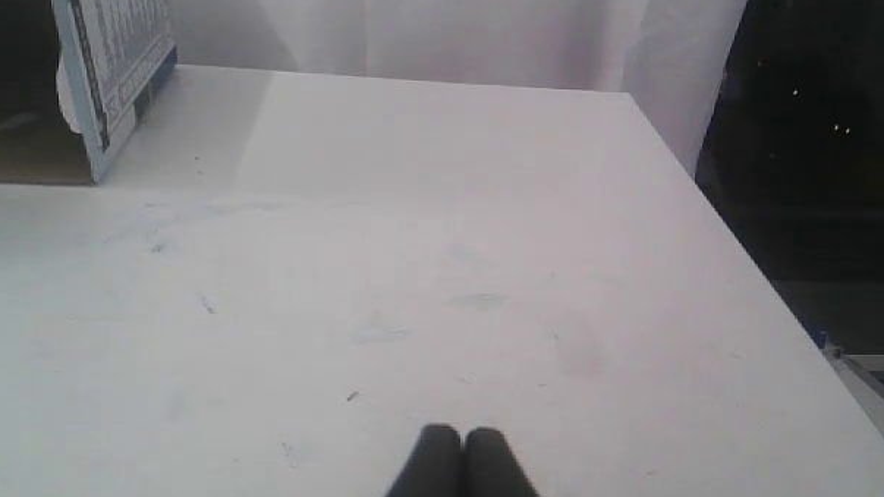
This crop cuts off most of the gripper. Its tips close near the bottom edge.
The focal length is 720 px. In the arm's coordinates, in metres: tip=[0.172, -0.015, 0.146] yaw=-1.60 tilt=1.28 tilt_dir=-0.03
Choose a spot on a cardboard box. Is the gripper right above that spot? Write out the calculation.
Cardboard box: pixel (85, 41)
Spot straight below the gripper: below the image
Offset right in the image ≈ -0.232 m
Offset up in the image ≈ 0.374 m
Image right, in the arm's axes = (cos(yaw), sin(yaw)) = (cos(-1.60), sin(-1.60)) = (-0.029, -1.000)
Image up, in the arm's axes = (-sin(yaw), cos(yaw)) = (1.000, -0.029)
Move = offset right × image right + offset up × image up = -0.232 × (-0.029, -1.000) + 0.374 × (1.000, -0.029) = (0.381, 0.221) m
Goal = tip + move = (0.172, -0.015) + (0.381, 0.221) = (0.553, 0.206) m
Distance to move = √(0.381² + 0.221²) = 0.440 m
Lined up (within 0.02 m)? 0.440 ≥ 0.02, so no
